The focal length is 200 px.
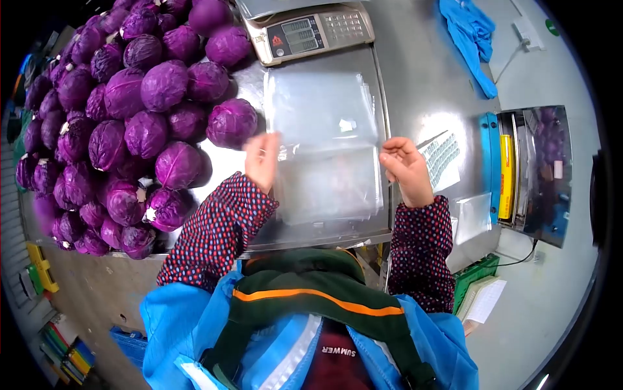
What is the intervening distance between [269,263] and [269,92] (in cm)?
40.3

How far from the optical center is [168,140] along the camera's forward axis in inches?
14.54

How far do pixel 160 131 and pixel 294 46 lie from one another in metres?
0.375

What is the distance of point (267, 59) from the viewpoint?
397mm

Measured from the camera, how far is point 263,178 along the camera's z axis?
33.0cm

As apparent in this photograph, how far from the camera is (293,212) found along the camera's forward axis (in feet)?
1.627

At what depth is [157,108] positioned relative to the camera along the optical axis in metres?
0.290

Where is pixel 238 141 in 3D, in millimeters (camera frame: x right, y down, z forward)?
(-124, -119, 376)

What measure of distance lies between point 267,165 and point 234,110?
140mm

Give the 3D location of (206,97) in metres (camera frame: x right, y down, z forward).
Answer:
(-0.210, -0.231, 0.368)

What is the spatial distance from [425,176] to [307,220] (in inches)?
12.23

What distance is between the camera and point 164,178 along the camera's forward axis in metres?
0.362

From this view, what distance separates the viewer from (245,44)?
354 mm

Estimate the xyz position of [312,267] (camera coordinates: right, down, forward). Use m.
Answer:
(0.025, 0.129, 0.375)

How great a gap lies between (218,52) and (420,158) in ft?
1.576

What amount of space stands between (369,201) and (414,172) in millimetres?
255

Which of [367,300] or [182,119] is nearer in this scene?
[367,300]

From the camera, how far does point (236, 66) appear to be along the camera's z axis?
0.431 metres

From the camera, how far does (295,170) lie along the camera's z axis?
47.7 cm

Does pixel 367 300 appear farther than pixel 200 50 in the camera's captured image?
No
